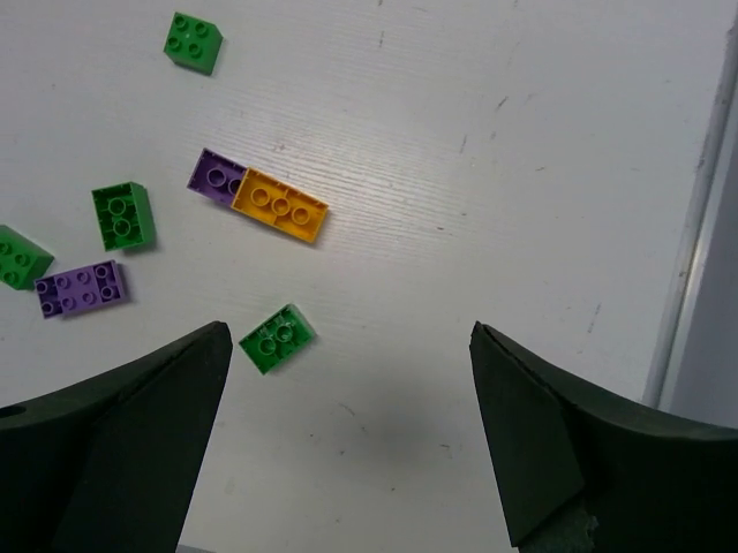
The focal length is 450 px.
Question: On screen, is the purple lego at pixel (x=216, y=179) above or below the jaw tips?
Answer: Above.

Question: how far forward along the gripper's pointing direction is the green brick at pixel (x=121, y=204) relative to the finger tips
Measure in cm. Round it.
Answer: 18 cm.

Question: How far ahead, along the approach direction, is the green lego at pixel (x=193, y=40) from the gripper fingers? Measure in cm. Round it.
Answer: 27 cm.

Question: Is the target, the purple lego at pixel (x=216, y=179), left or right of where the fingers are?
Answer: Left.

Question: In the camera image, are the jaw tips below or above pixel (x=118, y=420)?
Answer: Above.

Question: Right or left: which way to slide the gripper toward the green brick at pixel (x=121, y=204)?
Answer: Left.

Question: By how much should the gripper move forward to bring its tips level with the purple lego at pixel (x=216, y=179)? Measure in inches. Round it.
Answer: 7 in.

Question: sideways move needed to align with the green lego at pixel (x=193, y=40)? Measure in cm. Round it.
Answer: 13 cm to the left.

